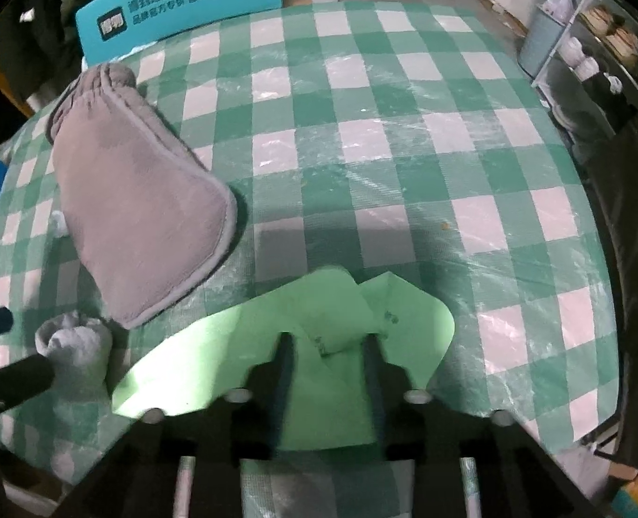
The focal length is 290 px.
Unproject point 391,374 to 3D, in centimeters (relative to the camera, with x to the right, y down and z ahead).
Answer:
(2.4, 3.8, 8.7)

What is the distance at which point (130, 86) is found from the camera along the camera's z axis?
164 millimetres

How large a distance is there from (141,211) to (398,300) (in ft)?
0.485

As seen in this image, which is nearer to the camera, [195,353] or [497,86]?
[195,353]

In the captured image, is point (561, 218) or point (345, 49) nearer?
point (561, 218)

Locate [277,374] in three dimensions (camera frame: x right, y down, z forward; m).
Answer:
(-0.013, 0.037, 0.086)

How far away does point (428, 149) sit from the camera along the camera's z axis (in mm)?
169

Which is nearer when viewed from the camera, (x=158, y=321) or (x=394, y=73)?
(x=158, y=321)

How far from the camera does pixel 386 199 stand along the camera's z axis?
16.3 centimetres

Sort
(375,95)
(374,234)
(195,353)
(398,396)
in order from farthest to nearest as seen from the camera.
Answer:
(375,95), (374,234), (195,353), (398,396)

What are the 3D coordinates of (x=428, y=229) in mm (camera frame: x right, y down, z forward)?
(62, -17, 155)

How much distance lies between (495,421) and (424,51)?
259 millimetres

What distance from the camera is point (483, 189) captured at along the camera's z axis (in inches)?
6.15

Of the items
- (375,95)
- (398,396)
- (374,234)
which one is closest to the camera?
(398,396)

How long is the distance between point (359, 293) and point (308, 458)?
0.286 feet

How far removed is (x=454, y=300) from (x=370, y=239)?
57 mm

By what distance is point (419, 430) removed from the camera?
0.205ft

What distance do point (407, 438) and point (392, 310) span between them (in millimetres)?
83

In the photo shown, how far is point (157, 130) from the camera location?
0.159 meters

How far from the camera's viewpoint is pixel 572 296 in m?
0.128

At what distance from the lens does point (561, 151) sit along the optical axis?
0.145 metres

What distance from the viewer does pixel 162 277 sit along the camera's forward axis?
141 millimetres

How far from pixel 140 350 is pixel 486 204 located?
0.753ft
